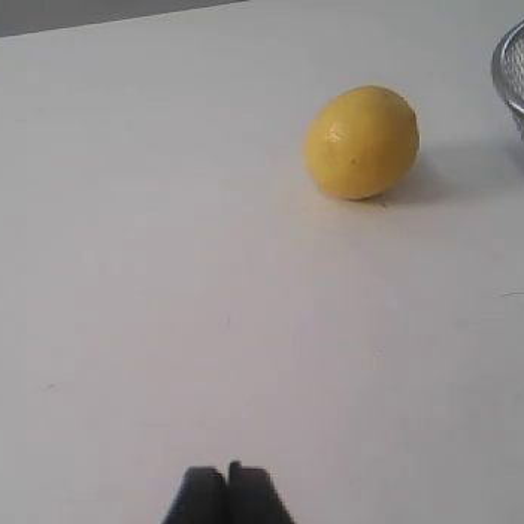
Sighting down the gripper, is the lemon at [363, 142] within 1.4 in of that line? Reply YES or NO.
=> NO
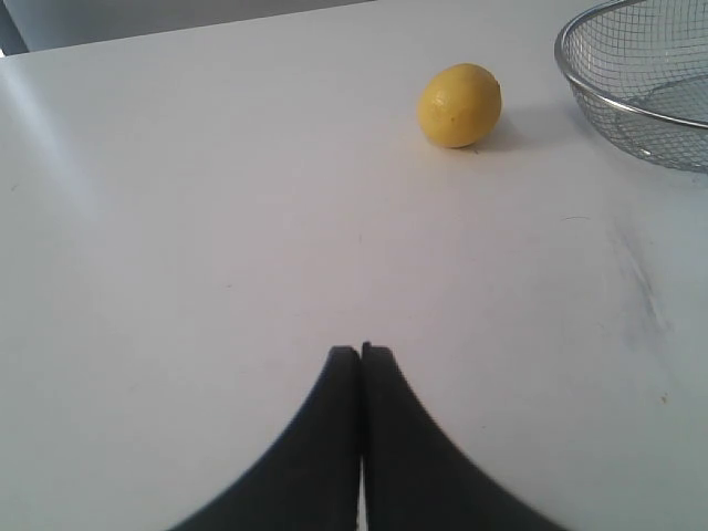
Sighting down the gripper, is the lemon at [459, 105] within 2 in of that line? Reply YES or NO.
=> NO
